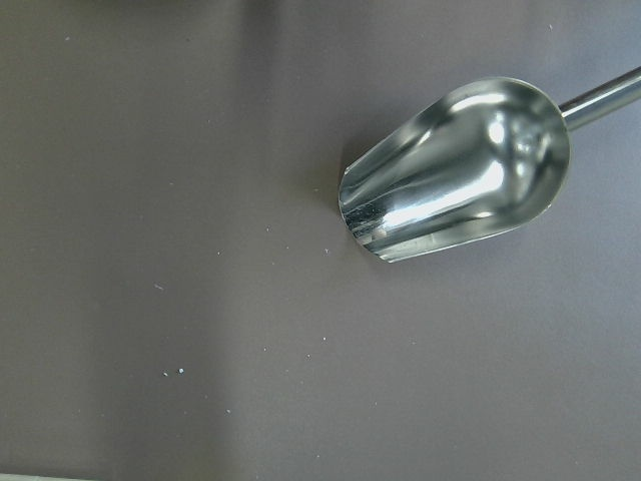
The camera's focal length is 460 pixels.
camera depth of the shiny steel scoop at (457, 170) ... 0.303 m
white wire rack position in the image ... Not in this picture
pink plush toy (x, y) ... Pink plush toy not found
